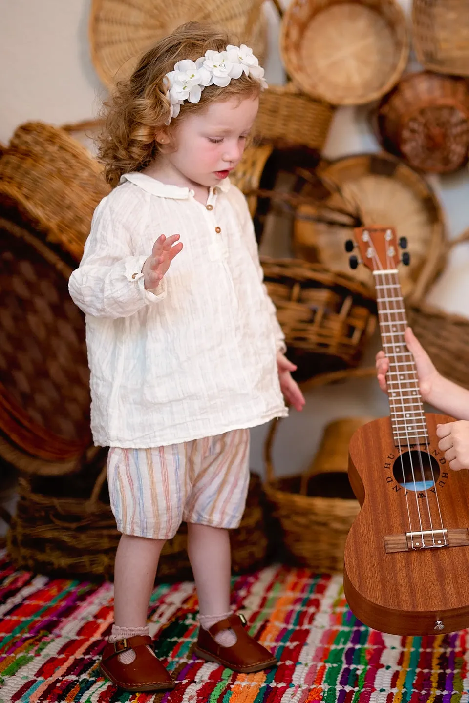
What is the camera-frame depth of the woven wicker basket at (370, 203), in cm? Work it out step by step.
Edges: (303, 189), (447, 252)
Physical size across the view ≈ 25.3 cm
Size in pixels = sqrt((447 - 303)^2 + (252 - 189)^2) = 157 px
Focal length ≈ 1490 px
Depth = focal length * physical size / size in pixels = 1490 * 25.3 / 157 = 240.1 cm
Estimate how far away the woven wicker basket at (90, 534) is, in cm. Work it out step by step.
Edges: (11, 518), (265, 523)
Physical size across the view ≈ 37.6 cm
Size in pixels = sqrt((265 - 11)^2 + (523 - 518)^2) = 254 px
Depth = focal length * physical size / size in pixels = 1490 * 37.6 / 254 = 220.6 cm
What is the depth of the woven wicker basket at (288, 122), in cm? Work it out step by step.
Edges: (258, 109), (329, 128)
Physical size across the view ≈ 11.1 cm
Size in pixels = sqrt((329 - 258)^2 + (128 - 109)^2) = 73 px
Depth = focal length * physical size / size in pixels = 1490 * 11.1 / 73 = 226.6 cm
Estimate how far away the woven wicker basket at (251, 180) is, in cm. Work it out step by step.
Edges: (271, 145), (251, 217)
Physical size across the view ≈ 11.2 cm
Size in pixels = sqrt((271 - 251)^2 + (217 - 145)^2) = 75 px
Depth = focal length * physical size / size in pixels = 1490 * 11.2 / 75 = 222.5 cm
